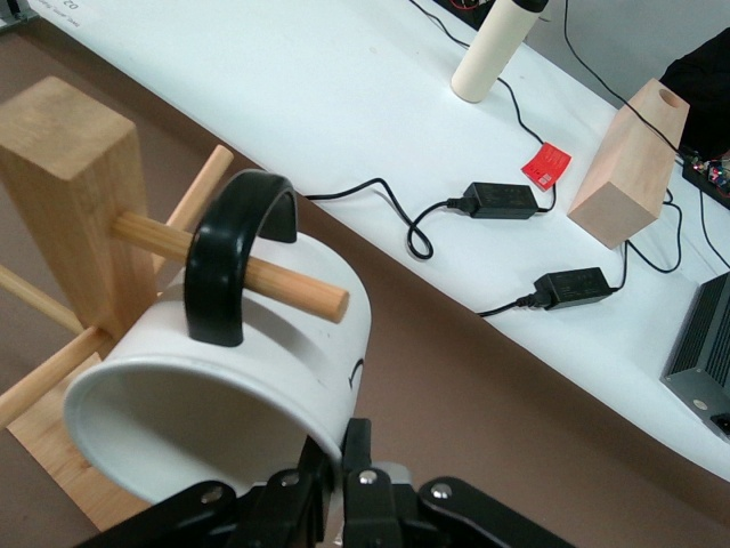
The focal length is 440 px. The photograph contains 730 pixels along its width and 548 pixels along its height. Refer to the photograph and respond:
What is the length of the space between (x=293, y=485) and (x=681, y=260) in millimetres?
862

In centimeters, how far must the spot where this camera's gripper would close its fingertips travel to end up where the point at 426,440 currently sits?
31.7

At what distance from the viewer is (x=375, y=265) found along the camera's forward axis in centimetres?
53.5

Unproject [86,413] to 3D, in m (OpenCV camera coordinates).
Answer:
(-0.093, 0.045, 0.145)

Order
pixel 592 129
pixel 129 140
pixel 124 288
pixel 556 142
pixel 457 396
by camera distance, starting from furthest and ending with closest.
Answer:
pixel 592 129
pixel 556 142
pixel 457 396
pixel 124 288
pixel 129 140

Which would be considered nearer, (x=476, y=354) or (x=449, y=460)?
(x=449, y=460)

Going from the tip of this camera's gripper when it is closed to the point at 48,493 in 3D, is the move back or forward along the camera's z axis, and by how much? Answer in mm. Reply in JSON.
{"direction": "forward", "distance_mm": 169}

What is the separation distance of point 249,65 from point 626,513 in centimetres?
74.0

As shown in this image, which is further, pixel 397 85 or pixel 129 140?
pixel 397 85

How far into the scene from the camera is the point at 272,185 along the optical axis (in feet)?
0.406

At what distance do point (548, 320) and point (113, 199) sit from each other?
0.567 m

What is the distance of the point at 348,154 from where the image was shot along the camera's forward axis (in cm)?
60.5

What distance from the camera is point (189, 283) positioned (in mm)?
110

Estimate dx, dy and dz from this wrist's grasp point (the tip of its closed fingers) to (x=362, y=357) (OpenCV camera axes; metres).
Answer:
(0.008, -0.031, 0.011)

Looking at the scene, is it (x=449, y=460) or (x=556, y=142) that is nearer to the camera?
(x=449, y=460)

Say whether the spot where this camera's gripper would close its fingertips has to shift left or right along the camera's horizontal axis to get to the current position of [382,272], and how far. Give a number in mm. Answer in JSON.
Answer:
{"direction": "right", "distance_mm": 27}

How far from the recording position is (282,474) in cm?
11.9

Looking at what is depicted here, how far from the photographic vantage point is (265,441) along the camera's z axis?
0.594ft

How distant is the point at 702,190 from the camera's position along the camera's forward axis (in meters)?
0.901

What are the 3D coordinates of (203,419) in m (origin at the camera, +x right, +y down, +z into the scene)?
(-0.069, 0.058, 0.183)

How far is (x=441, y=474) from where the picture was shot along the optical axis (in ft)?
1.457

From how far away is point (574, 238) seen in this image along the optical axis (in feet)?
2.262

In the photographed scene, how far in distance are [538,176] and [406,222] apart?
0.289 metres

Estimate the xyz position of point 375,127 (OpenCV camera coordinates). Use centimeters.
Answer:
(1.1, -22.3, 65.0)

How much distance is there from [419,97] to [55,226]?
0.677 metres

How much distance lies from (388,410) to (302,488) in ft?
1.156

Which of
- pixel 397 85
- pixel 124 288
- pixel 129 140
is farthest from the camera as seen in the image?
pixel 397 85
